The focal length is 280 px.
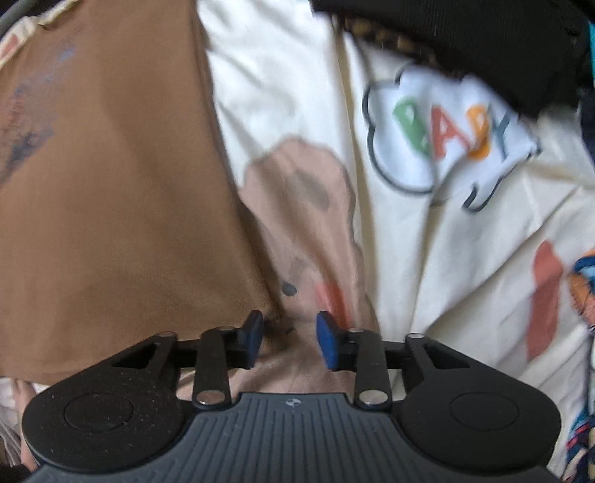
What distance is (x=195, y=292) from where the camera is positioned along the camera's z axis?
139 mm

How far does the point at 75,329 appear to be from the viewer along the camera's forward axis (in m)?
0.125

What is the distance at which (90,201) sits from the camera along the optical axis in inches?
5.55

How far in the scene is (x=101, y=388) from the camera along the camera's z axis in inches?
1.93

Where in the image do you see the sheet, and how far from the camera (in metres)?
[428, 260], 0.125 metres

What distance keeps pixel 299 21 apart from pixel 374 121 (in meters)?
0.096

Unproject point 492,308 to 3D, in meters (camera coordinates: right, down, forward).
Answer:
(0.110, 0.032, 0.125)

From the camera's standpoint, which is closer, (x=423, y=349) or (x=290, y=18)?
(x=423, y=349)

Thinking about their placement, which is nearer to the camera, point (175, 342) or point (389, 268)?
point (175, 342)

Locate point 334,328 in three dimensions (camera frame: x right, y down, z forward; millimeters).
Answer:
(14, 29, 102)

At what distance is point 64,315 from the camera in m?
0.124

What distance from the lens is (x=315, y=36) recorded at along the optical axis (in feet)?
0.433

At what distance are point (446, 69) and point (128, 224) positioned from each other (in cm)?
21.7

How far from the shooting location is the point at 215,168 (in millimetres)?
145

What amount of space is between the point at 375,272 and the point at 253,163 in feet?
0.276

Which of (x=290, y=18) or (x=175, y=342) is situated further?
(x=290, y=18)

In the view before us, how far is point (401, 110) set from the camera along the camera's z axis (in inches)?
5.05

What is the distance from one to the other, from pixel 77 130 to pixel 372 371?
0.234 meters
